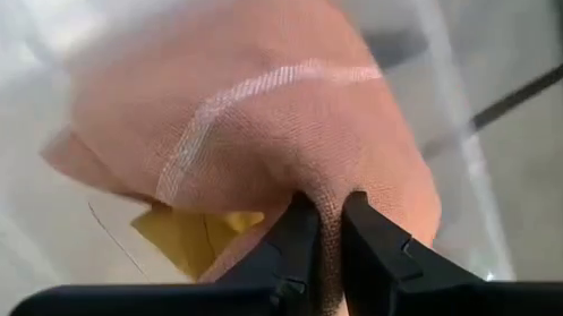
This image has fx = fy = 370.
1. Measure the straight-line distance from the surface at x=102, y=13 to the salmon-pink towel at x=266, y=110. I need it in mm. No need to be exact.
196
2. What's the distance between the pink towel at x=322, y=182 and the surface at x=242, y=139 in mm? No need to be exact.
30
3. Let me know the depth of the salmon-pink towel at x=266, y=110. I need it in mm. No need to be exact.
115
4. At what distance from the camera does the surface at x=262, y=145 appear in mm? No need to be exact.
110
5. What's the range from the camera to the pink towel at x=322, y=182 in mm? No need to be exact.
99
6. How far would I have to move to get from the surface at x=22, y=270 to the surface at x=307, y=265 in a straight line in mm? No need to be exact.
303
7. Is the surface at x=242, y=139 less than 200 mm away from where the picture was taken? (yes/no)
Yes.
